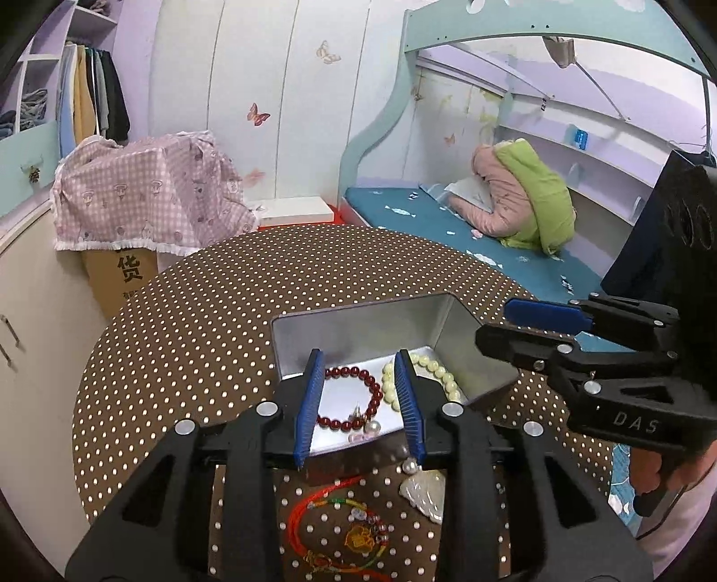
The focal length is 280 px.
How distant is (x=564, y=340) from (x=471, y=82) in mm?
1949

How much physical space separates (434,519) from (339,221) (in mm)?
1408

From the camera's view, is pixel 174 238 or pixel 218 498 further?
pixel 174 238

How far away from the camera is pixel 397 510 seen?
0.130m

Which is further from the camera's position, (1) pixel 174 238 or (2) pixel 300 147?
(2) pixel 300 147

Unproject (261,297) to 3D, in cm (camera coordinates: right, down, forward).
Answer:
(-10.6, 0.9, 28.7)

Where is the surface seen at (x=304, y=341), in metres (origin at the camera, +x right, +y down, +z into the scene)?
(-0.038, 0.037, 0.185)

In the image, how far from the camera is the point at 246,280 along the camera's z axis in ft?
1.006

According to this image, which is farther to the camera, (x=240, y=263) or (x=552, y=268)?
(x=552, y=268)

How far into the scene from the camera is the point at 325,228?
445mm

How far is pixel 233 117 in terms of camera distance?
3.661 ft

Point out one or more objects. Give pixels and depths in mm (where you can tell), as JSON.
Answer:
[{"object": "tin", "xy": [471, 354]}, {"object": "gold charm", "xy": [360, 540]}, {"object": "polka-dot worktop", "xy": [179, 340], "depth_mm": 218}, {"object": "pearl", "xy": [410, 466]}]

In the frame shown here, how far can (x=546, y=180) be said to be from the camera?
3.485ft

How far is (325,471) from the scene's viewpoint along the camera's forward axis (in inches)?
4.77

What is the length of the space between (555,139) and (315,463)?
1.904 meters

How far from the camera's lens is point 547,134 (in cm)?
122.2

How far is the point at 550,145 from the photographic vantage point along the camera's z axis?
1210mm

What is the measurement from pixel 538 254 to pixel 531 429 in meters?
1.453
